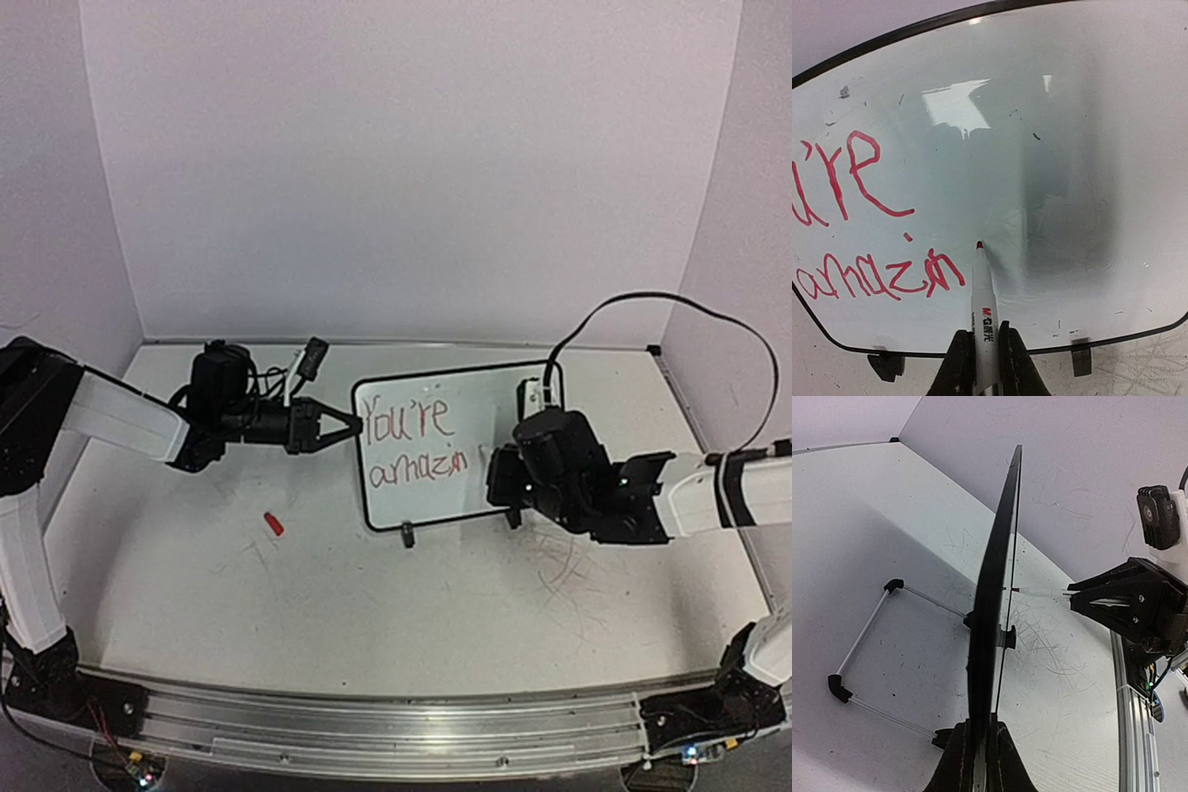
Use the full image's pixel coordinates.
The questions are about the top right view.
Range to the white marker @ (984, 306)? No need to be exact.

101 millimeters

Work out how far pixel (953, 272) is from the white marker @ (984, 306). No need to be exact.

61 millimeters

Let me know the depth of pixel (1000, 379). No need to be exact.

71 millimeters

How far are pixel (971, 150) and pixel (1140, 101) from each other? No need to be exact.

81 millimeters

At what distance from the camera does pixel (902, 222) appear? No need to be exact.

148 millimeters

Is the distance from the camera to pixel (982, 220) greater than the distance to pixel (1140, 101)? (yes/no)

Yes

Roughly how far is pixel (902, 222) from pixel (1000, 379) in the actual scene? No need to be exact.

100 millimeters

